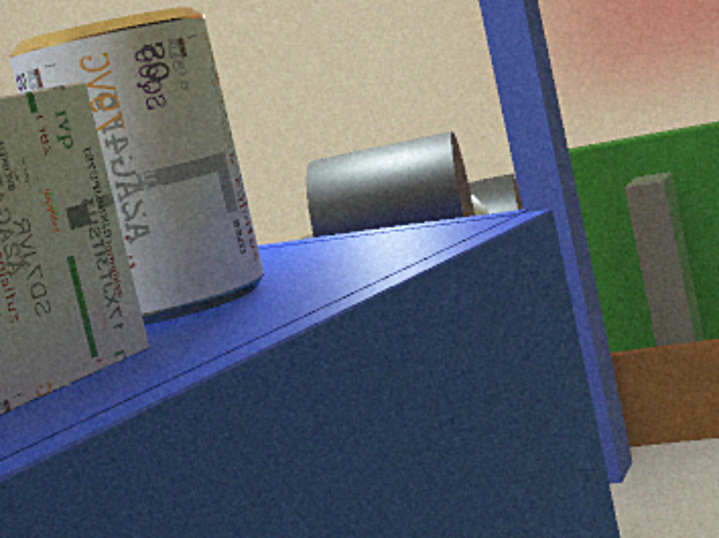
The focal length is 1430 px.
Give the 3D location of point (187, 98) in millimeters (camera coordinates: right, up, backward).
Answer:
(-62, 62, -518)

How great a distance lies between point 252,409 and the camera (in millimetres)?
420

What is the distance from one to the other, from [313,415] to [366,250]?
0.154m

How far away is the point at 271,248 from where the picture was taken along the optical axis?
26.23 inches

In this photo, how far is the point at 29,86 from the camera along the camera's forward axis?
0.518 metres

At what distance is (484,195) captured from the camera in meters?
1.114

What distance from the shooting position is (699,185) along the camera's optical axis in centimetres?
280.0

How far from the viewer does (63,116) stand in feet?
1.470

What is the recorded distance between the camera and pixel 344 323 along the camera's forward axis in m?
0.461

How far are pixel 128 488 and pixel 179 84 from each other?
7.34 inches

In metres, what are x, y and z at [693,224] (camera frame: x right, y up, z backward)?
(0.665, 0.089, -2.821)

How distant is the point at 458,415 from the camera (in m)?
0.513

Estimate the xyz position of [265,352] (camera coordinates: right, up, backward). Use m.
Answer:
(-0.028, -0.025, -0.427)

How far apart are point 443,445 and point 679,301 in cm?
230.5

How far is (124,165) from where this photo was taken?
0.510m
